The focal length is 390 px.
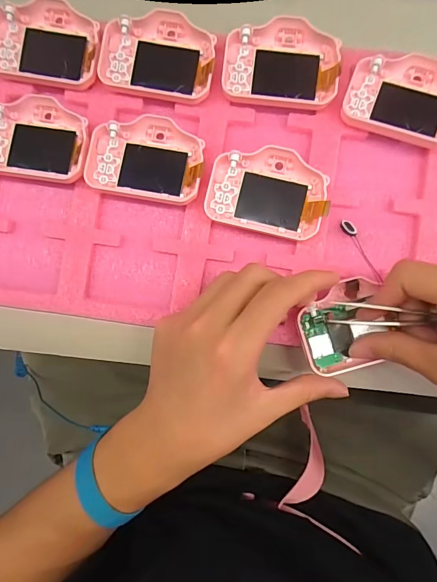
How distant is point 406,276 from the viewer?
0.230 m

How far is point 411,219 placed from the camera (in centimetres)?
29.1

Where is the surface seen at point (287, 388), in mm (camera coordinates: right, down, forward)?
(46, 64, 255)

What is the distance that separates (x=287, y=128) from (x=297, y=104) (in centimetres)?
1.8

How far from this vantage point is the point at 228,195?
286mm

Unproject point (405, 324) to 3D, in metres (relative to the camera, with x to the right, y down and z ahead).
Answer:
(0.124, 0.023, 0.258)

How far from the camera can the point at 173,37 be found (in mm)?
296

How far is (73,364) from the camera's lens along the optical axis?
17.87 inches

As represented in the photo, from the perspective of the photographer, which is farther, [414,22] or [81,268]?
[414,22]

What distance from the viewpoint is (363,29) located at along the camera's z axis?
344mm

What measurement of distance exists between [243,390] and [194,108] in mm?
211

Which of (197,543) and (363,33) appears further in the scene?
(363,33)

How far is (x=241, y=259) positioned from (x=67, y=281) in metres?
0.134

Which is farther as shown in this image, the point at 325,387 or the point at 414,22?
the point at 414,22

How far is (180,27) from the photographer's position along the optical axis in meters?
0.291

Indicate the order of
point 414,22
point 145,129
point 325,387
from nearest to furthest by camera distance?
point 325,387, point 145,129, point 414,22

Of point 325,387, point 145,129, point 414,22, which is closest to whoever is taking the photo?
point 325,387

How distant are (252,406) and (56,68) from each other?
289mm

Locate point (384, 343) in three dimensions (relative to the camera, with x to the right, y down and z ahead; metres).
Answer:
(0.110, 0.035, 0.255)

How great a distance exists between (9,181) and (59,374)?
0.769 ft

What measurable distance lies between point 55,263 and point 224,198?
139mm

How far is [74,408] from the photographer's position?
45.9 centimetres

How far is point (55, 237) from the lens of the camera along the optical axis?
29.6 cm
